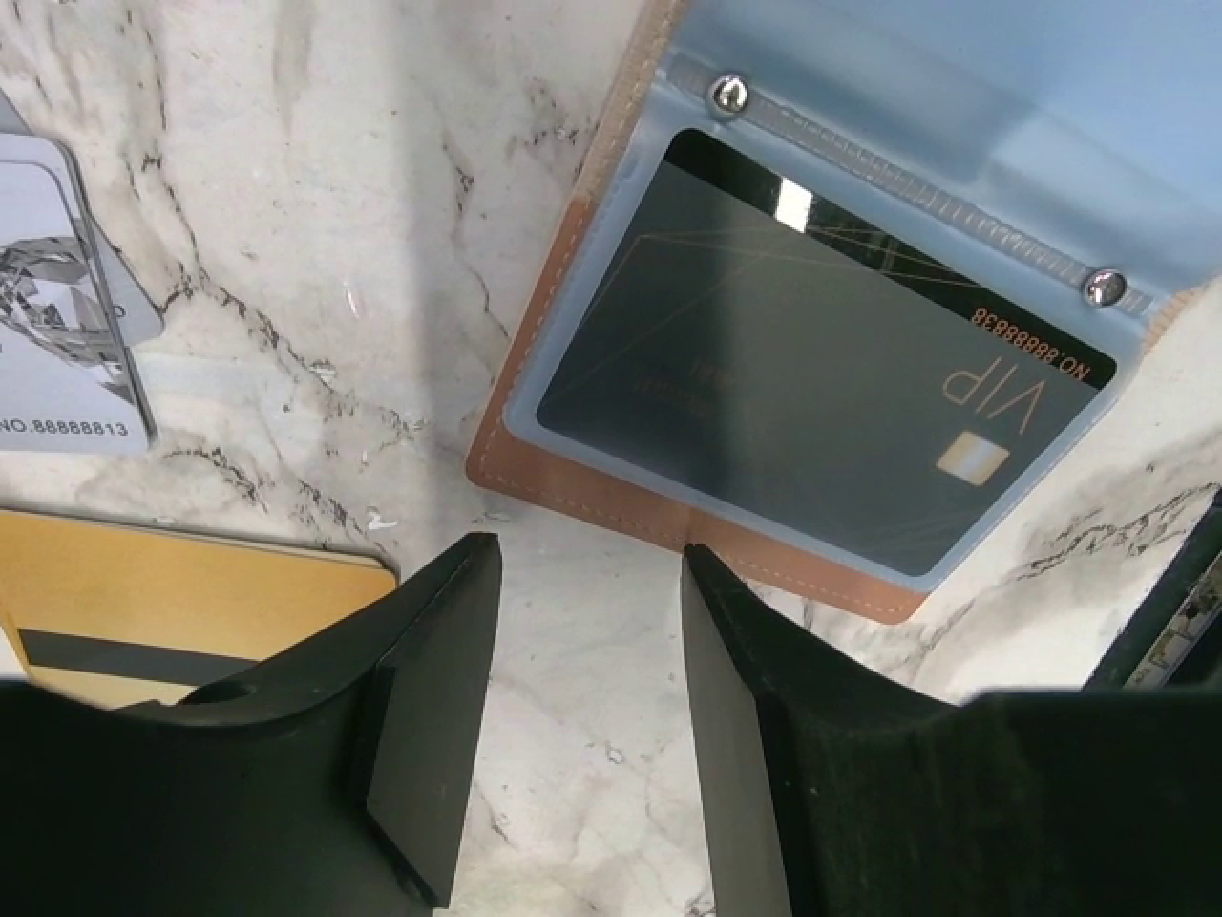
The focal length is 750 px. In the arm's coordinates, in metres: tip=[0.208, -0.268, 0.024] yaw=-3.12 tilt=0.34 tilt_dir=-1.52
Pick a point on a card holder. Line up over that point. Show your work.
Card holder: pixel (863, 266)
Spot straight below the gripper: (586, 528)
Gap right in the image ≈ 0.044 m
Gap up in the image ≈ 0.060 m
Image right, in the arm's axes = (cos(yaw), sin(yaw)) = (cos(-3.12), sin(-3.12)) = (-1.000, -0.022)
Image up, in the arm's axes = (-sin(yaw), cos(yaw)) = (0.022, -1.000)
Move = gap right × image right + gap up × image up = 0.044 × (-1.000, -0.022) + 0.060 × (0.022, -1.000) = (-0.043, -0.061) m
New position = tip + move = (0.208, -0.268) + (-0.043, -0.061) = (0.165, -0.329) m
Length of the move = √((-0.043)² + (-0.061)²) = 0.075 m
Already lined up (within 0.02 m)? 0.075 ≥ 0.02, so no
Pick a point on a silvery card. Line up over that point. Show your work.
Silvery card: pixel (69, 392)
Spot straight below the gripper: (586, 528)
Gap right in the image ≈ -0.095 m
Gap up in the image ≈ 0.034 m
Image right, in the arm's axes = (cos(yaw), sin(yaw)) = (cos(-3.12), sin(-3.12)) = (-1.000, -0.022)
Image up, in the arm's axes = (-sin(yaw), cos(yaw)) = (0.022, -1.000)
Move = gap right × image right + gap up × image up = -0.095 × (-1.000, -0.022) + 0.034 × (0.022, -1.000) = (0.096, -0.032) m
New position = tip + move = (0.208, -0.268) + (0.096, -0.032) = (0.304, -0.300) m
Length of the move = √(0.096² + (-0.032)²) = 0.101 m
Already lined up (within 0.02 m)? 0.101 ≥ 0.02, so no
